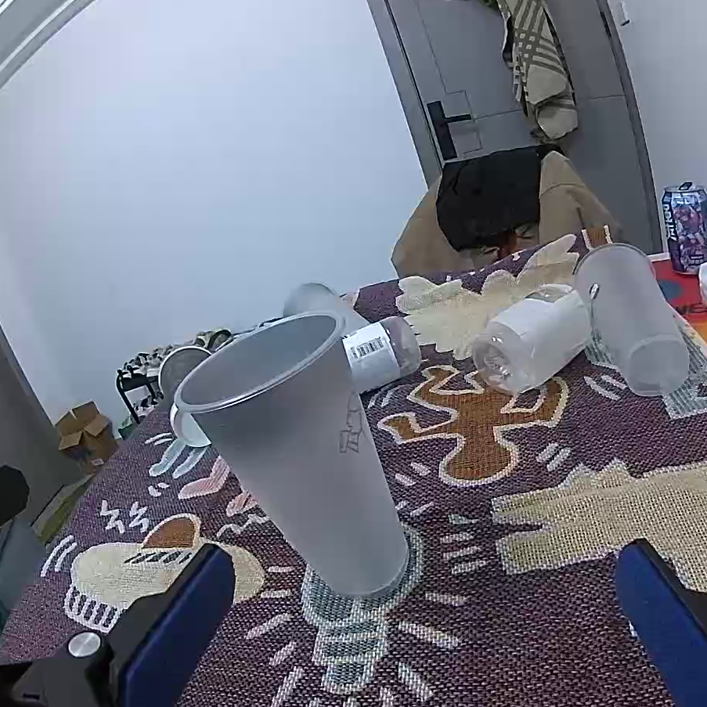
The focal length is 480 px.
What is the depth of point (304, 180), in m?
1.730
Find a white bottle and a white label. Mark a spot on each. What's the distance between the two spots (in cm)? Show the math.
White bottle: pixel (537, 333), depth: about 37.8 cm
White label: pixel (372, 358), depth: about 45.9 cm
Difference in the image plane: about 14.2 cm
Depth difference = 45.9 - 37.8 = 8.1 cm
Distance = sqrt(difference in the image plane^2 + depth difference^2) = sqrt(14.2^2 + 8.1^2) = 16.3 cm
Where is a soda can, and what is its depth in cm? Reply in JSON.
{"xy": [685, 207], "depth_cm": 48.5}
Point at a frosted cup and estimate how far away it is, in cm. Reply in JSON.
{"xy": [275, 404], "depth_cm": 18.4}
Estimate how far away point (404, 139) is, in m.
1.643
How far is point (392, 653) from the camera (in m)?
0.228
